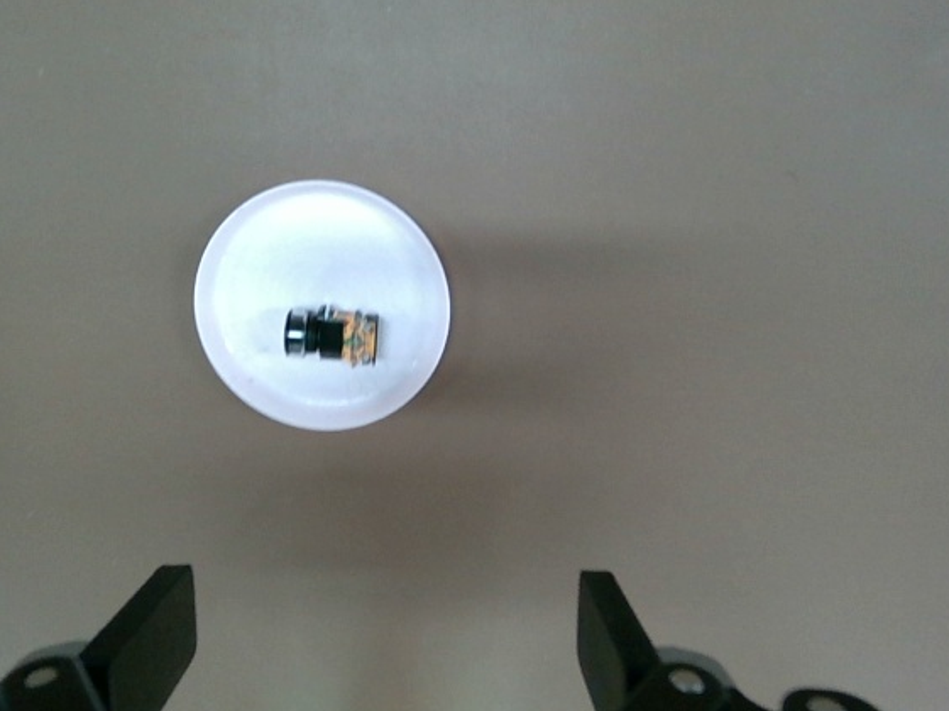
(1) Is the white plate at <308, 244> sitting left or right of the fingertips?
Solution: left
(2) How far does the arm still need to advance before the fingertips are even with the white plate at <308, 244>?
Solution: 33 cm
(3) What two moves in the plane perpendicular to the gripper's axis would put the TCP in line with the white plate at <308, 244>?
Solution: 8 cm left / 10 cm up
